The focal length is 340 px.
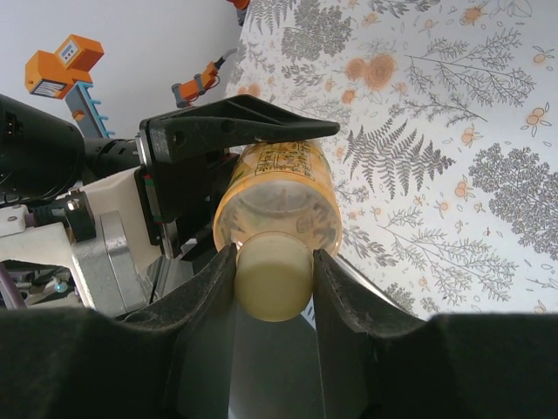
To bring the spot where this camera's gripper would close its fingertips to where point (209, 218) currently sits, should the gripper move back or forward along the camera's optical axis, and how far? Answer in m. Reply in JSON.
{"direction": "forward", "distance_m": 0.099}

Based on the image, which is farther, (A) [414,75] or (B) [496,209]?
(A) [414,75]

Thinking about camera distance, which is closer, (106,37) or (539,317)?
(539,317)

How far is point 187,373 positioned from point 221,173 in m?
0.193

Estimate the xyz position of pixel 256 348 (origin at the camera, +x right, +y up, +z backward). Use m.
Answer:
(-0.046, -0.269, -0.656)

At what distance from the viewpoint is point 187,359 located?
0.064m

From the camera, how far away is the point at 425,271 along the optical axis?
41.4 cm

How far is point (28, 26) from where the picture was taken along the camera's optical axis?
0.555 meters

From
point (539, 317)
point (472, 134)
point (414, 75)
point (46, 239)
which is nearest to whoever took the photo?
point (539, 317)

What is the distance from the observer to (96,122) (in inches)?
26.90

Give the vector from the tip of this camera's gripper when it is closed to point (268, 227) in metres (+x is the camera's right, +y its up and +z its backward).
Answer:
(-0.004, 0.010, -0.012)

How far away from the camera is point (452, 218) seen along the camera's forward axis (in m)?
0.390

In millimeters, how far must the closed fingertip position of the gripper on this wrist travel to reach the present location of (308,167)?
51

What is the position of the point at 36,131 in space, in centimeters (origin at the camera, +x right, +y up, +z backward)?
(-14.6, 4.6, -20.2)

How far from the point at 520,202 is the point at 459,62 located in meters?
0.170

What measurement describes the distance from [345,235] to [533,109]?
0.875ft

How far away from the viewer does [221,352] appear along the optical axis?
9.9 cm

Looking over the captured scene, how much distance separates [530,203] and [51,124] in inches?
16.21

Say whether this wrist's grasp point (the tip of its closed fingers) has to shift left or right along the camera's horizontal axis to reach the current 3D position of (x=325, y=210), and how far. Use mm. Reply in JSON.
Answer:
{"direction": "right", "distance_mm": 23}

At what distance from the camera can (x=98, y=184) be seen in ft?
0.567

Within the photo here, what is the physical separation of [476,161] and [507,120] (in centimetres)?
4.9

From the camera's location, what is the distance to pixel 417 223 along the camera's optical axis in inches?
16.61

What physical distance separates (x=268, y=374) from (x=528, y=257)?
17.87 inches

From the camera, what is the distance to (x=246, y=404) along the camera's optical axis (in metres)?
0.561

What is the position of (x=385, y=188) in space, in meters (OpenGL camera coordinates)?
(0.140, 0.027, -0.455)

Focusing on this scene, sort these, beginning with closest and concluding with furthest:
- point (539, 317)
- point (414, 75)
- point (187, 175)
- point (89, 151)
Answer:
point (539, 317) → point (187, 175) → point (89, 151) → point (414, 75)

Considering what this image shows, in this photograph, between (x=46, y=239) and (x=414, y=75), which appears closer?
(x=46, y=239)
